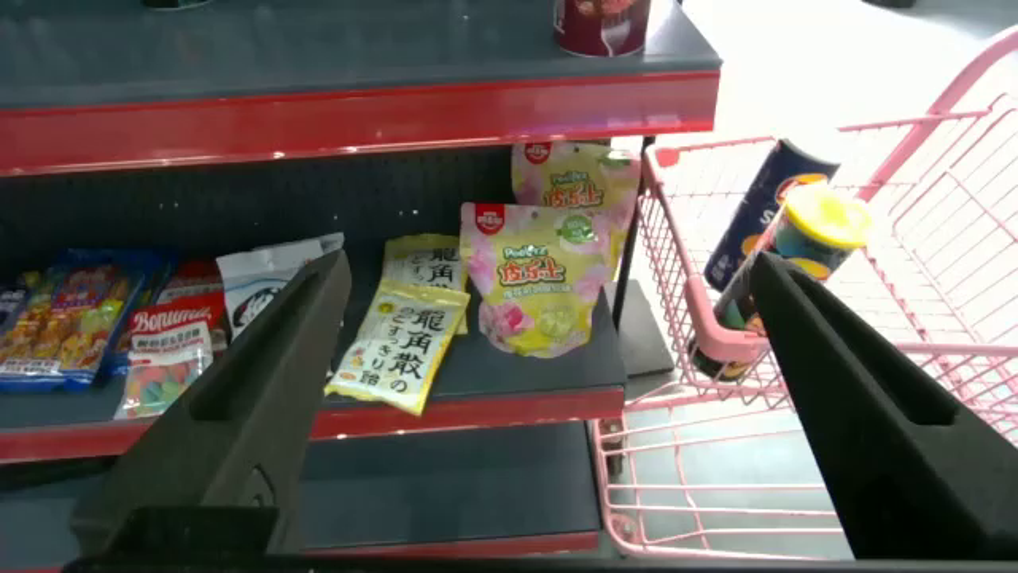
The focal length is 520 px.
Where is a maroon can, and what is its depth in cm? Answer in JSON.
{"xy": [598, 24], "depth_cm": 34.4}
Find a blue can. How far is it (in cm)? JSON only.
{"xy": [800, 164], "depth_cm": 51.1}
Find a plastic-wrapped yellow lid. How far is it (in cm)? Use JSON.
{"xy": [829, 215], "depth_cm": 41.4}
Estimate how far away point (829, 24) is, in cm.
272.1
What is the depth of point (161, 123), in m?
0.334
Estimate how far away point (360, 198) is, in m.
0.782
